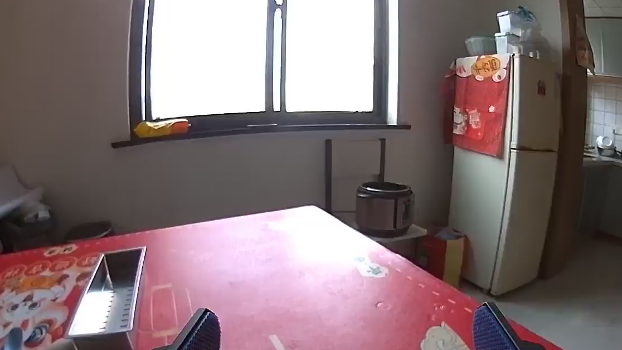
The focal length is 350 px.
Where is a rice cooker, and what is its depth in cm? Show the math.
Pixel: (384, 207)
Edge pixels: (355, 207), (412, 211)
Apparent span = √((412 - 355)² + (211 - 207)²) = 57 px
Physical span ≈ 26.3 cm
Depth = focal length × physical span / apparent span = 350 × 26.3 / 57 = 161.5 cm
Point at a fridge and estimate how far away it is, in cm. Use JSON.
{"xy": [502, 199], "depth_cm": 170.1}
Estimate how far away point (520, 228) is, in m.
1.758
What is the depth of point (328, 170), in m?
1.781
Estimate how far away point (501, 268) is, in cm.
177.5
